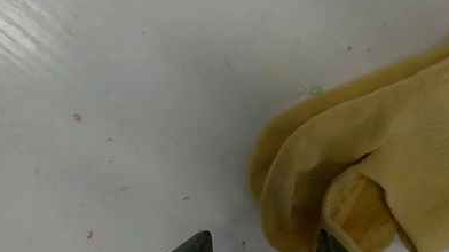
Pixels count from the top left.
Which way does the tan-yellow sock at (436, 150) travel if it's shoved inward, toward the photo's middle, left or right?
(a) right
(b) left
=> b
If the image were rotated by two quarter turns, would the tan-yellow sock at (436, 150) sit on the right or left?
(a) left
(b) right
=> a
